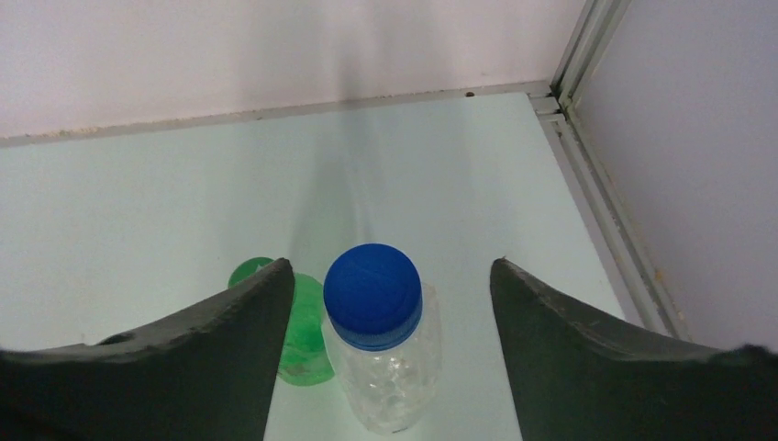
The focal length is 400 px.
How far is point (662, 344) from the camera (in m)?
0.07
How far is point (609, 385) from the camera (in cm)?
6.7
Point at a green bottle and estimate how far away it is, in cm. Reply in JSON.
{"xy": [304, 367], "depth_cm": 24.5}
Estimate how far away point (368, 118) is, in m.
0.47
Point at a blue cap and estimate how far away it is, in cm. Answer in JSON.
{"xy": [371, 280], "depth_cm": 11.8}
